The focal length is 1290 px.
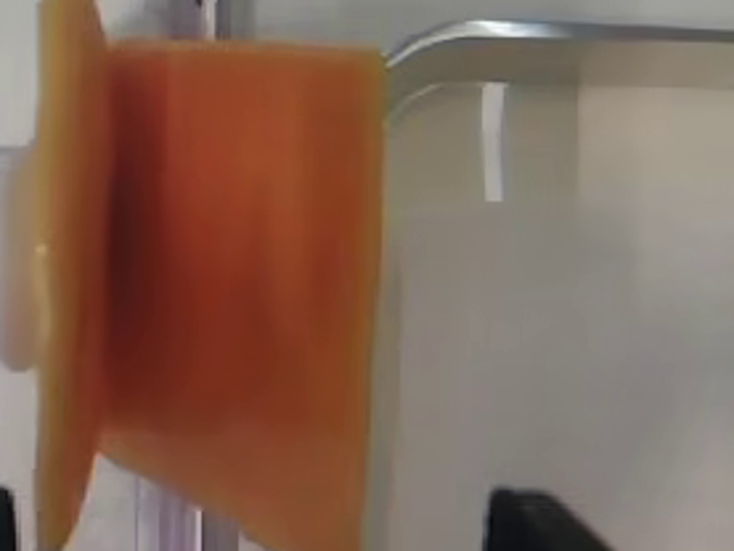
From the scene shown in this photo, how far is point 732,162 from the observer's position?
0.287m

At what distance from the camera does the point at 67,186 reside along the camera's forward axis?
6.89 inches

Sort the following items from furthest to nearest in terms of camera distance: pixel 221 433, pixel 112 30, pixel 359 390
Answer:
pixel 112 30, pixel 221 433, pixel 359 390

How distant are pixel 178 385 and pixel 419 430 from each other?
73 mm

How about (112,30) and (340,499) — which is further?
(112,30)

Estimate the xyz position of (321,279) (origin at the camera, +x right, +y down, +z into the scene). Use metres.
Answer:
(-0.007, 0.001, 0.201)

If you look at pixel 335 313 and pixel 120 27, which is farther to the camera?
pixel 120 27

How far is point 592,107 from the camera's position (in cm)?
28.2

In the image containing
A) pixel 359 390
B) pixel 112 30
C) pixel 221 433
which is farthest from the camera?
pixel 112 30

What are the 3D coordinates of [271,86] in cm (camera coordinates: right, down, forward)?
(-1.5, -3.0, 20.4)

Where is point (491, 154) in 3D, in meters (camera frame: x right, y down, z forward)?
(0.026, -0.026, 0.281)

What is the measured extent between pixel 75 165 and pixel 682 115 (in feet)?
0.500

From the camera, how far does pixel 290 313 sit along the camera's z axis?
207mm

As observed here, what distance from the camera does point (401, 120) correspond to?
278mm

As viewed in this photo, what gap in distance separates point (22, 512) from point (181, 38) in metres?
0.107

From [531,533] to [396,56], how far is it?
0.164 m

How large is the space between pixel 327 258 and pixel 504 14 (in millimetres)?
98

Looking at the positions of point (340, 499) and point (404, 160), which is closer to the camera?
point (340, 499)

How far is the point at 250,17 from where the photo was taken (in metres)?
0.269

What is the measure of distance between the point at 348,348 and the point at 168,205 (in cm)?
4.9

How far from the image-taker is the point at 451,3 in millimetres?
274

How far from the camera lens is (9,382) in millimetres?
271

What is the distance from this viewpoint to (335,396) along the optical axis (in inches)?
7.91
